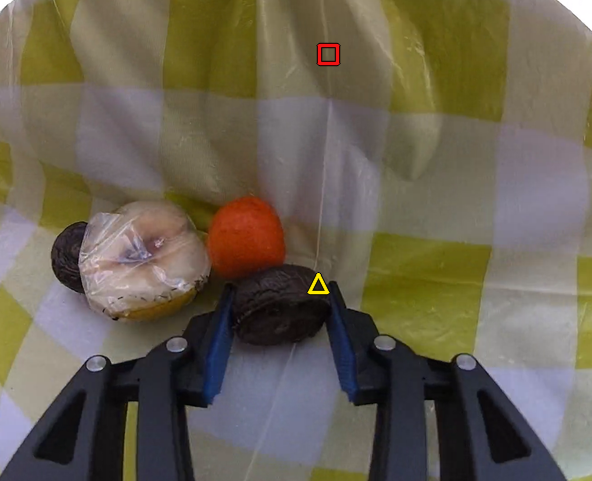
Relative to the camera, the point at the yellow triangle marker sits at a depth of 10 centimeters.
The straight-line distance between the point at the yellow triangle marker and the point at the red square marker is 8 centimeters.
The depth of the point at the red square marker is 9 centimeters.
